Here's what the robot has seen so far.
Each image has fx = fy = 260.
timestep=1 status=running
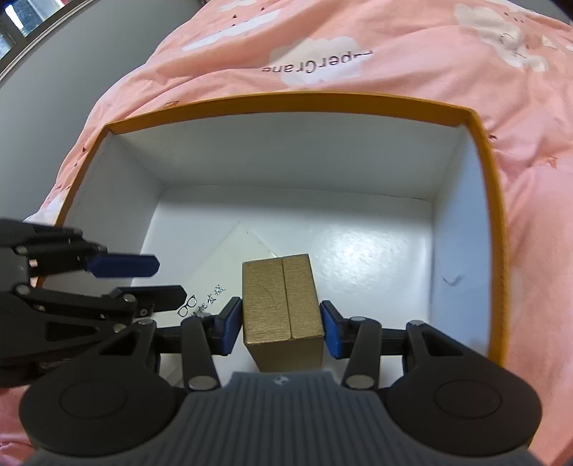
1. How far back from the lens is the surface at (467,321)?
11.3 centimeters
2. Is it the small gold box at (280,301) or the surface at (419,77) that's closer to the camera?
the small gold box at (280,301)
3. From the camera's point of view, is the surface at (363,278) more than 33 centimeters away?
no
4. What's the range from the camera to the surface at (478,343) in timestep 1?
9.5 centimeters
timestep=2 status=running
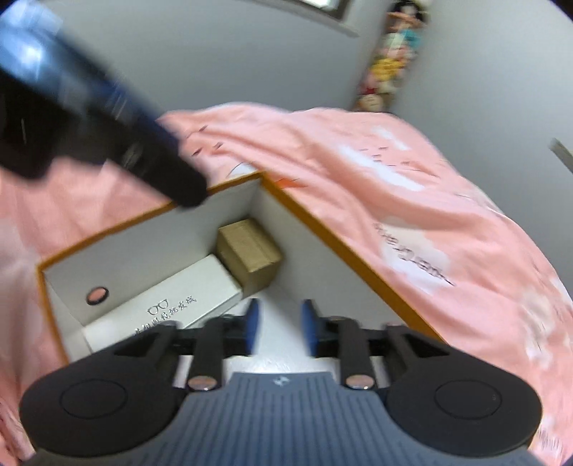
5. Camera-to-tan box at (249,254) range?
26.3 centimeters
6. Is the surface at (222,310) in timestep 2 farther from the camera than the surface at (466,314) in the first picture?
yes
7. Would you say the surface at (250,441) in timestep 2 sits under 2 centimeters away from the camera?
no
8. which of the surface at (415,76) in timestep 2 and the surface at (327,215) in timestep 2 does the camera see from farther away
the surface at (415,76) in timestep 2
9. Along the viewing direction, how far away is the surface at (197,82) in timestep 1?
34.6 centimeters
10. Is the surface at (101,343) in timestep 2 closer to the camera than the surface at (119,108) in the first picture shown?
yes
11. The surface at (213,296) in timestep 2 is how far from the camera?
25.3 centimeters
